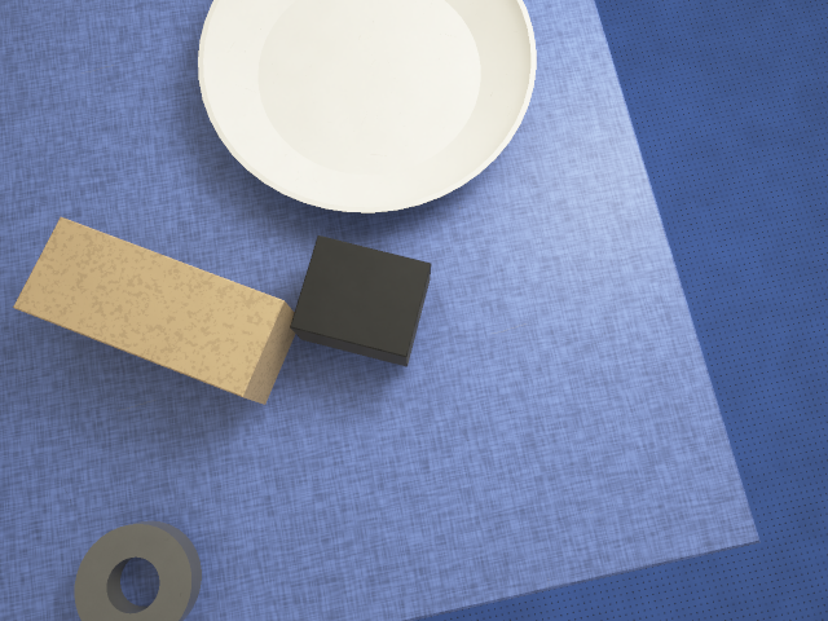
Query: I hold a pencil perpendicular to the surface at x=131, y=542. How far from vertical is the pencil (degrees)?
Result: About 0°.
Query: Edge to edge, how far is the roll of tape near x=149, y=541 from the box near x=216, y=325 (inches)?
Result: About 3.6 in.
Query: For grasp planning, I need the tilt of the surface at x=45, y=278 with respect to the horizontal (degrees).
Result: About 0°.
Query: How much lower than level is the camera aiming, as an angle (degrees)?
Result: About 78°.
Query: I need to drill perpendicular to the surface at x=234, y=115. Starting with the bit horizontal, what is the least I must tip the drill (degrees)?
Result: About 57°.
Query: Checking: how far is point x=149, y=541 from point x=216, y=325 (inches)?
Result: About 5.6 in.
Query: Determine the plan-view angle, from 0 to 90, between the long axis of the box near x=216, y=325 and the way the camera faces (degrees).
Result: About 70°.
